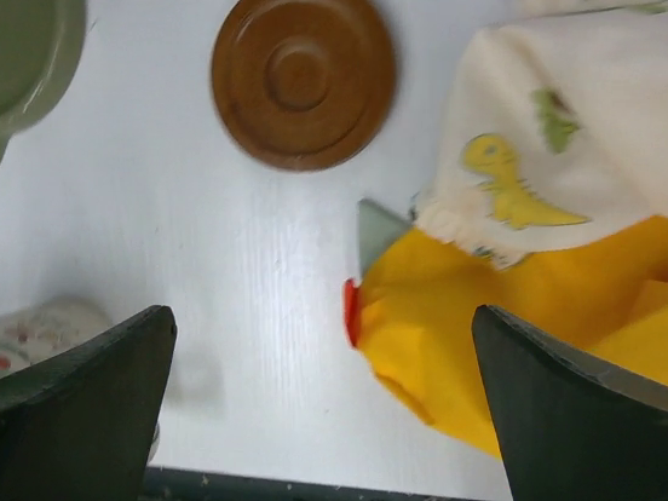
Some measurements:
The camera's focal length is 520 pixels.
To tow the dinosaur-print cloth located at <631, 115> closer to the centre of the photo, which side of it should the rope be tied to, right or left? left
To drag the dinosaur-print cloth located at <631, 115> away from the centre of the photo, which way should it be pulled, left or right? right
